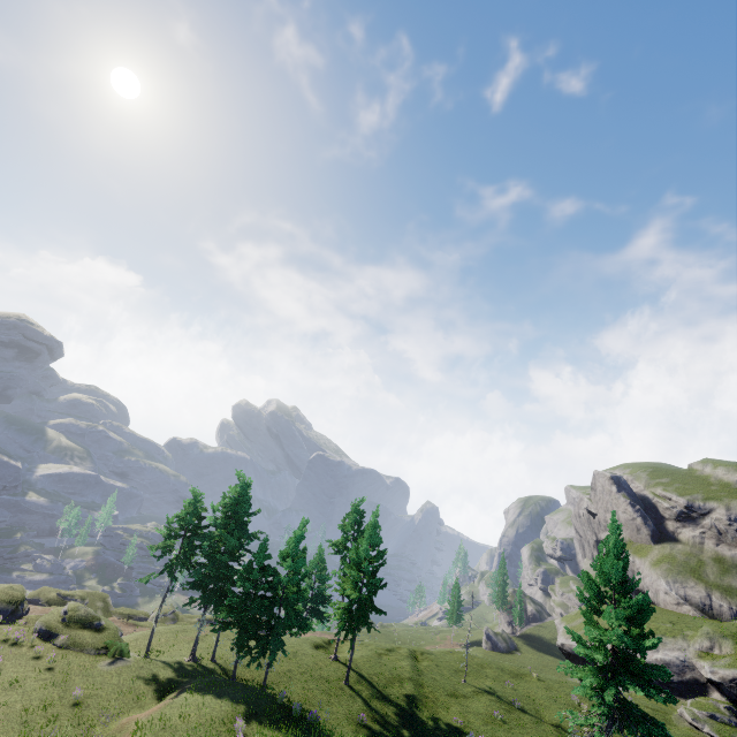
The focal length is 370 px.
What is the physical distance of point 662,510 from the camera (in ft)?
203

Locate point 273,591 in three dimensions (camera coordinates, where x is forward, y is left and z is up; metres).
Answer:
(26.42, 6.81, -15.98)

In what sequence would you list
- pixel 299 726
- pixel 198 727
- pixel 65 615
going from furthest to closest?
pixel 65 615 → pixel 299 726 → pixel 198 727

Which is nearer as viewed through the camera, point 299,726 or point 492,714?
point 299,726

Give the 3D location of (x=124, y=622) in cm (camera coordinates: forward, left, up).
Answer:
(5275, 3486, -3635)

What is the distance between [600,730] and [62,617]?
3606 centimetres

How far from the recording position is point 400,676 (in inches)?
1265

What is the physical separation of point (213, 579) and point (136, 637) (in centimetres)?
1365

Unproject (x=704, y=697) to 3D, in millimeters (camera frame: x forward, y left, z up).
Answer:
(35312, -32167, -31505)

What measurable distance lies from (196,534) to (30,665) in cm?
1146

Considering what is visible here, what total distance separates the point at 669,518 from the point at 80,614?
7964 cm

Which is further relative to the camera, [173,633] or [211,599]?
[173,633]

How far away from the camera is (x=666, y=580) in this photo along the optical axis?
53062 millimetres

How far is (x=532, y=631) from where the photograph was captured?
236 ft

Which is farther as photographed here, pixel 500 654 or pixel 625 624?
pixel 500 654

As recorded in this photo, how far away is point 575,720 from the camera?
63.6 ft

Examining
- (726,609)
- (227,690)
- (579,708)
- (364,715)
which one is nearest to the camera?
(227,690)

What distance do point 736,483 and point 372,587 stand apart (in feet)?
223

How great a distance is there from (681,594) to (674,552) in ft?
25.1

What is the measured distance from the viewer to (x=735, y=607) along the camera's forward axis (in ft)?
157

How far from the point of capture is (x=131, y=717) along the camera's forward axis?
19.4 m

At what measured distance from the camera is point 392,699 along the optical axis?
2884 cm

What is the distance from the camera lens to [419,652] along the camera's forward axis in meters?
38.5
